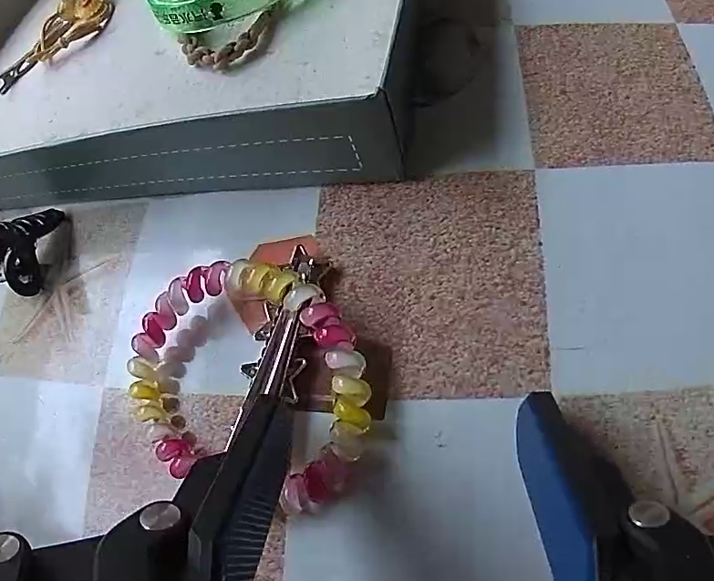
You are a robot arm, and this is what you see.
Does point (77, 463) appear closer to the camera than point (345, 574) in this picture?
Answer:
nope
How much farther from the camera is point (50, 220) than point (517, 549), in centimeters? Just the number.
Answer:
7.4
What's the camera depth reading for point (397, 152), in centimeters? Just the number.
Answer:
15.0
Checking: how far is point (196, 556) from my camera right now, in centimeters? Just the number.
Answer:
7.4
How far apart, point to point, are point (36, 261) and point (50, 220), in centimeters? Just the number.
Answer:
1.6
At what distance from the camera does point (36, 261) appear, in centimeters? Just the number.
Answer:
18.2
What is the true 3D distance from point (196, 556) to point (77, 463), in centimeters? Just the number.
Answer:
9.9
